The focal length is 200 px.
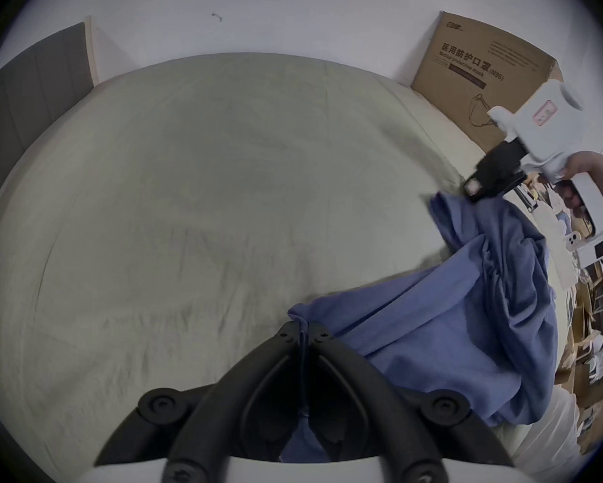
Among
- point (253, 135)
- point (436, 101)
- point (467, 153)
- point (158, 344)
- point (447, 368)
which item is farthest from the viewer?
point (436, 101)

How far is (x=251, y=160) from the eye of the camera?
175 millimetres

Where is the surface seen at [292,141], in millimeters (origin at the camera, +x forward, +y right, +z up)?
(203, -10, 110)

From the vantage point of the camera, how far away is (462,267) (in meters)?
0.155

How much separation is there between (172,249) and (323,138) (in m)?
0.197

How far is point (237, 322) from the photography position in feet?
0.345

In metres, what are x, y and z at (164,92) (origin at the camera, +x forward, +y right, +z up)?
(0.256, -0.264, 0.282)

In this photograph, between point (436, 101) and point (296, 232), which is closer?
point (296, 232)

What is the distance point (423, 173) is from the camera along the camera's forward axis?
22.6cm

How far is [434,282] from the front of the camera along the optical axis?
0.142m

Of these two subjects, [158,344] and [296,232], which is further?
[296,232]

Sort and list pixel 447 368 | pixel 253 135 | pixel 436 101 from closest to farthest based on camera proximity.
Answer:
pixel 447 368
pixel 253 135
pixel 436 101

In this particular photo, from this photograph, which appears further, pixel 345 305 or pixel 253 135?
pixel 253 135

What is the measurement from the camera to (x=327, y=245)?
0.142m

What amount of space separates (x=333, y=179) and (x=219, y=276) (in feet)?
0.420

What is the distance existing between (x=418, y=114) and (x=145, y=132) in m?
0.582

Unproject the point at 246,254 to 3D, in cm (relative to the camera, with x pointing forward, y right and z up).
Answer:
(12.8, -3.6, -0.8)

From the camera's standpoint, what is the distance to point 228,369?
3.57 inches

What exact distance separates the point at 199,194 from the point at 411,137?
0.335 m

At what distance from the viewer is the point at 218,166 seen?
16.5 centimetres

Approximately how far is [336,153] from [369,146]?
59 millimetres

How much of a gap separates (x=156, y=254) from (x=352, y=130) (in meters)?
0.267

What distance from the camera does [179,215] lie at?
13.3 cm
